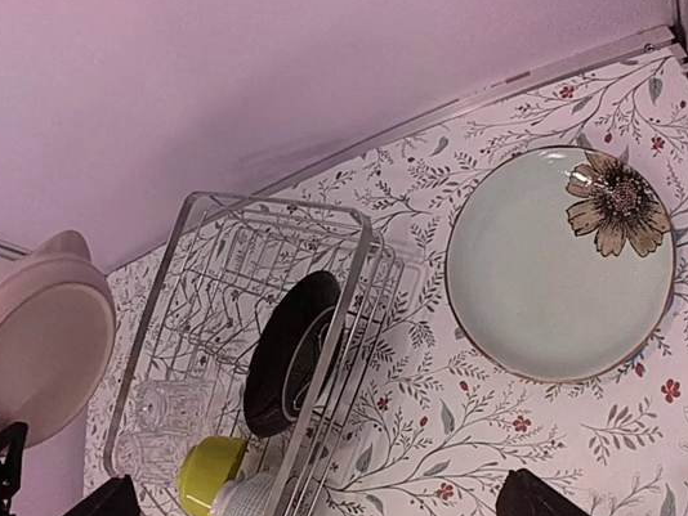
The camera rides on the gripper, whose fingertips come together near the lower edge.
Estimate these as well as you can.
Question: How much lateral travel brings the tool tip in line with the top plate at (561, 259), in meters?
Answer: 0.203 m to the right

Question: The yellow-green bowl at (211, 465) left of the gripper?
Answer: yes

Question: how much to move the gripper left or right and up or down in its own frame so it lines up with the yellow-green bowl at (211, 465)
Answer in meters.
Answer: 0.102 m to the left, 0.258 m down

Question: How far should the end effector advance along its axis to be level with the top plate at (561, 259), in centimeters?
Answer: 23.4 cm

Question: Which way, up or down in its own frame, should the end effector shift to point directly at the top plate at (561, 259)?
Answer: down

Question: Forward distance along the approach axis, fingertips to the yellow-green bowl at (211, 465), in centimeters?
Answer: 23.0 cm

